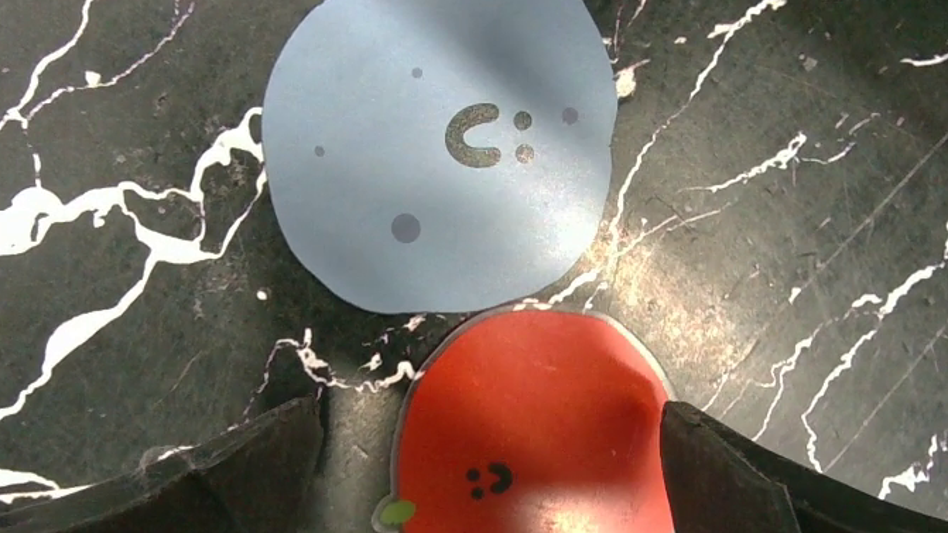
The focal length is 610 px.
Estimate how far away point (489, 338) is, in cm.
15.5
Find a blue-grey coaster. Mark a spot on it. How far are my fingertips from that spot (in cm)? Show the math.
Where the fingertips would meet: pixel (484, 414), depth ≈ 14.9 cm
Blue-grey coaster: pixel (438, 115), depth ≈ 14.5 cm
Forward = object depth - fingertip depth = 14.5 - 14.9 = -0.4 cm
Right of the fingertips ≈ -1.1 cm
Down from the fingertips ≈ -7.1 cm
Distance = √(forward² + right² + down²) = √((-0.4)² + (-1.1)² + (-7.1)²) = 7.2 cm
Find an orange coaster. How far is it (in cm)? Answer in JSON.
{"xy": [526, 508], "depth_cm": 16.4}
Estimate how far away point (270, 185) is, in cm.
14.5
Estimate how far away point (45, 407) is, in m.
0.152
